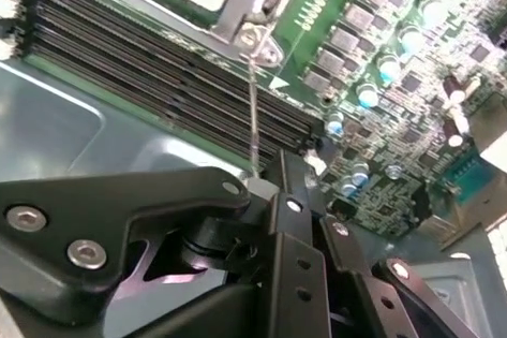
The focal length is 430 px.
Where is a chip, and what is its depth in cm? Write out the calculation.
Pixel: (358, 17)
Opposite edges: (346, 11), (369, 25)
Size in the image = √((369 − 346)² + (25 − 11)²) = 27 px
Real size ≈ 1.0 cm
Distance = focal length × real size / size in the image = 430 × 1.0 / 27 = 15.9 cm
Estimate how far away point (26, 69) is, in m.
0.20
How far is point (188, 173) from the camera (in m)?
0.11
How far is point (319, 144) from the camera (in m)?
0.20
